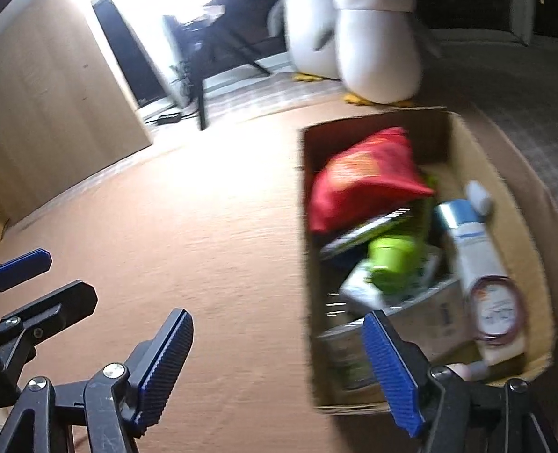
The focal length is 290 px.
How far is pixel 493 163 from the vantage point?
10.54 inches

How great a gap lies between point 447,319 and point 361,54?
0.321 meters

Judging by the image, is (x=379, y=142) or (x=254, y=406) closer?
(x=254, y=406)

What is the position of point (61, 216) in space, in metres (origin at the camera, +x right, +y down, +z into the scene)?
(-0.451, -0.025, 0.475)

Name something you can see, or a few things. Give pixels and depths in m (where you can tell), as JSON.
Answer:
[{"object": "open cardboard box", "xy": [309, 268], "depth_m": 0.206}, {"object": "red pouch", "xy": [362, 184], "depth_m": 0.211}, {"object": "hair tie", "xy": [499, 309]}, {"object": "tripod", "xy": [196, 58], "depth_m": 0.416}, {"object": "green-capped tube", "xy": [390, 262], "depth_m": 0.181}]

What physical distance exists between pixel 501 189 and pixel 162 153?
1.597 ft

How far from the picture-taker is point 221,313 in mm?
262

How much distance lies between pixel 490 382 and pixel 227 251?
0.902 ft

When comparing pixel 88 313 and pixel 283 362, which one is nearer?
pixel 88 313

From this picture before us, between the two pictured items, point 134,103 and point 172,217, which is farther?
point 134,103

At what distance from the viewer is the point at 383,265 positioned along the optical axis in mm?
181

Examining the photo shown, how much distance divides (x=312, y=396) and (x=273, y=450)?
8.9 centimetres

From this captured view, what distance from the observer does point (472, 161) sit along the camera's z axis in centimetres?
22.7

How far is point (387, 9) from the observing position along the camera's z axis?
0.256m

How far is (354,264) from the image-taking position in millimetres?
236

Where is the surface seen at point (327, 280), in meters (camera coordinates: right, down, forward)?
(0.042, 0.047, 0.246)

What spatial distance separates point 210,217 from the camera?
13.35 inches

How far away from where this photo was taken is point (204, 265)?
30.1cm
